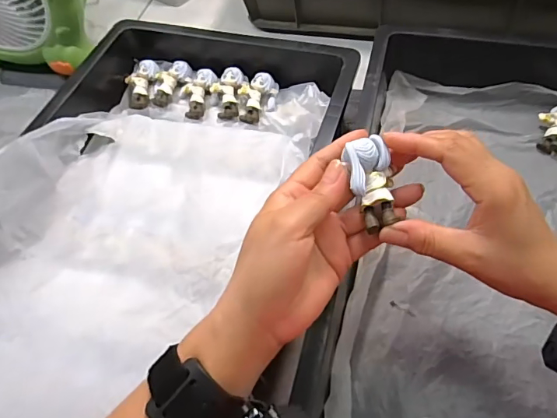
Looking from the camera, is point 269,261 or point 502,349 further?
point 502,349

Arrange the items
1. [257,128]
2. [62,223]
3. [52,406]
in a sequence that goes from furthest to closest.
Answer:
[257,128] → [62,223] → [52,406]

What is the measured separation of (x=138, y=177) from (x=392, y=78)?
31.4 centimetres

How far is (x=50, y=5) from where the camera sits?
0.52 meters

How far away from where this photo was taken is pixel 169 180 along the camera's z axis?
18.24 inches

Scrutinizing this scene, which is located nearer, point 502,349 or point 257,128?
point 502,349

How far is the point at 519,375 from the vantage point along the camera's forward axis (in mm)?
368

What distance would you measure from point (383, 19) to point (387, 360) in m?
0.42

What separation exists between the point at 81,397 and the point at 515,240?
1.061 ft

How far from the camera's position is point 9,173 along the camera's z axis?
0.41 metres

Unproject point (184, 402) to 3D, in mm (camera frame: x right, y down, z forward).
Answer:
(-46, 96, 247)

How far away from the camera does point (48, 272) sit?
1.399 feet

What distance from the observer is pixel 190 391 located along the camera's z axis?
24.6 cm

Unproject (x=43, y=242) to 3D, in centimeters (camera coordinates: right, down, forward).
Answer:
(-21.2, 2.7, 44.2)

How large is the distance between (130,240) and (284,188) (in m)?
0.21

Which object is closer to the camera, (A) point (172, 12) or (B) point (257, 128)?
(B) point (257, 128)

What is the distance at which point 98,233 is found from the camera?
0.45 metres

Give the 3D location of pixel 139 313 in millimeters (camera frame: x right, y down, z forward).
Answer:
(-112, 83, 399)

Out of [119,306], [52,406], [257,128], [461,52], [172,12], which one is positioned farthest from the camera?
[172,12]

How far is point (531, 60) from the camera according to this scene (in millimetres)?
513

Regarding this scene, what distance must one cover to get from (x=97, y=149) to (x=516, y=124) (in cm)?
47.8

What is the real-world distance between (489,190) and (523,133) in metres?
0.29

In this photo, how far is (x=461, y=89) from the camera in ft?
1.62
